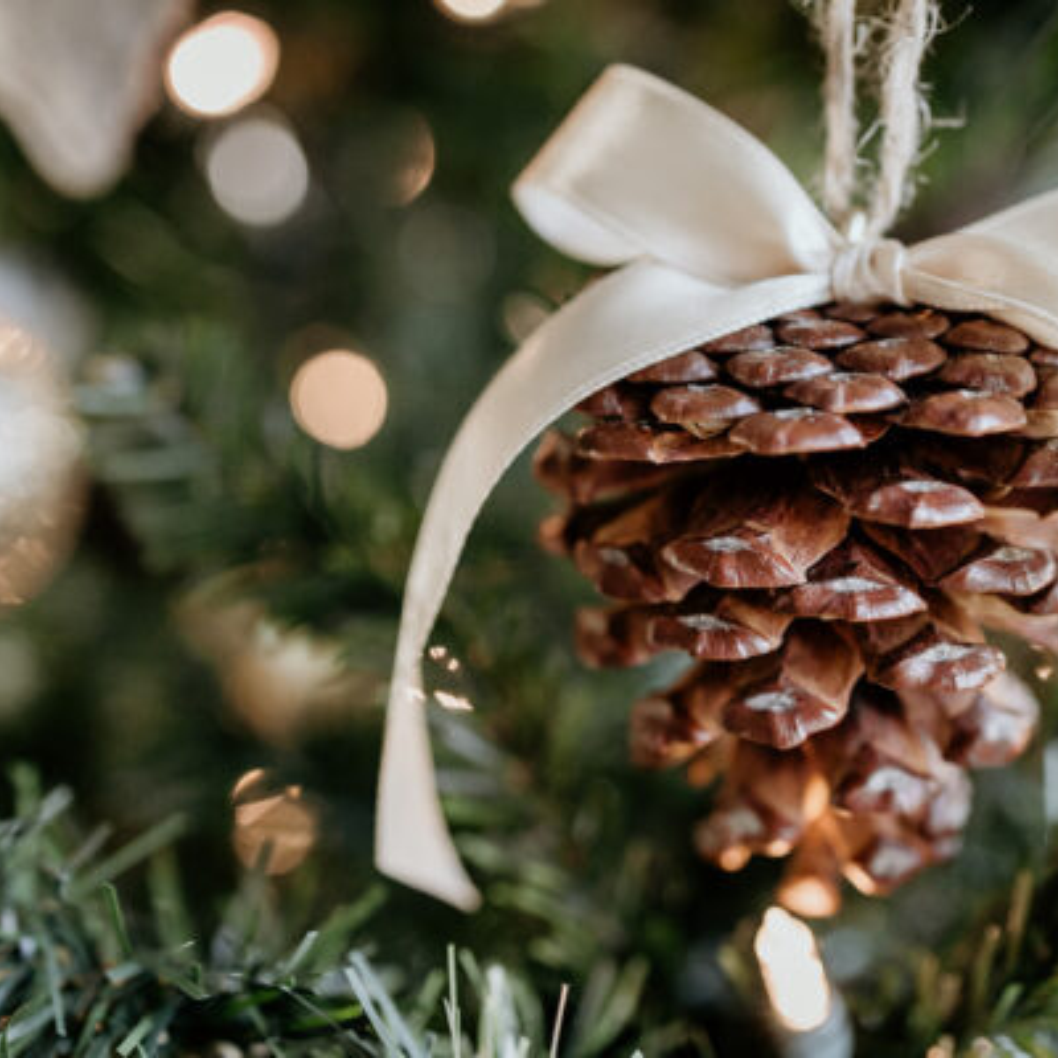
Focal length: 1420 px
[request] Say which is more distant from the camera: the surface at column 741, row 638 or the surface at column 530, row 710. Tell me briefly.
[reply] The surface at column 530, row 710 is farther.
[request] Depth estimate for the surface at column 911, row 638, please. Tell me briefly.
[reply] Looks like 6.9 inches.
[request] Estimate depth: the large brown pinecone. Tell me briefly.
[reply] Its depth is about 6.8 inches.
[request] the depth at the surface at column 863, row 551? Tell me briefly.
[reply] Maybe 7.0 inches.
